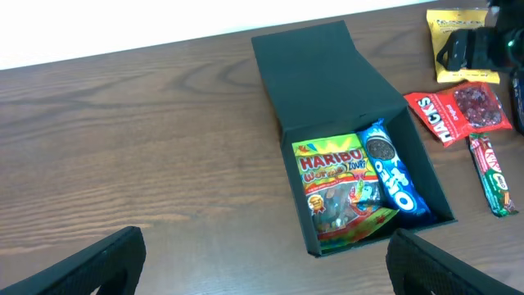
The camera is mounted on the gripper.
Input: with the Oreo packet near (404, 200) as reference, is the box near (332, 95) up or down in the image
Output: up
Input: As seen in the frame, on which horizontal side of the fingertips is the Oreo packet?
Output: right
Input: Are the jaws located right of the box near (332, 95) in this frame?
Output: no
